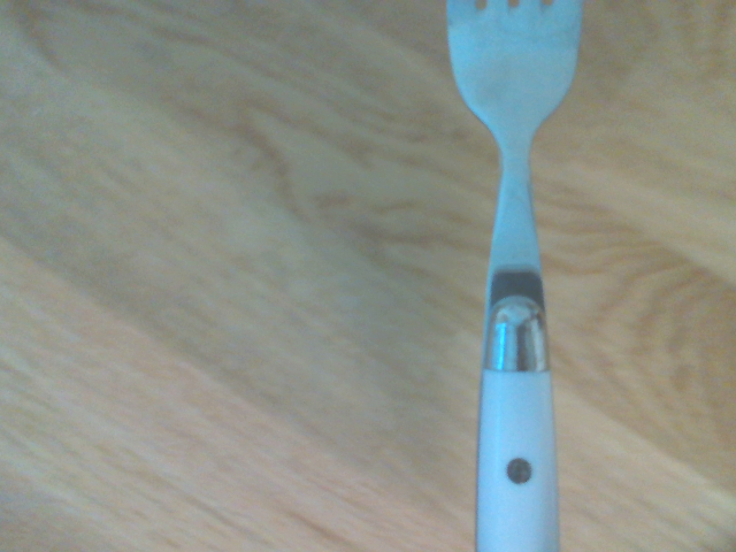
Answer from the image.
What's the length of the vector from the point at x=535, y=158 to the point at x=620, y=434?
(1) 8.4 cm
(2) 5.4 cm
(1)
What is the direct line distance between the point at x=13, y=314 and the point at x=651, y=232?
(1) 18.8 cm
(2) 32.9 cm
(1)
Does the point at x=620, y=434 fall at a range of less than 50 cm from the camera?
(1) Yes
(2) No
(1)
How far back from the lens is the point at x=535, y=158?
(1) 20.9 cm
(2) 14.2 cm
(1)
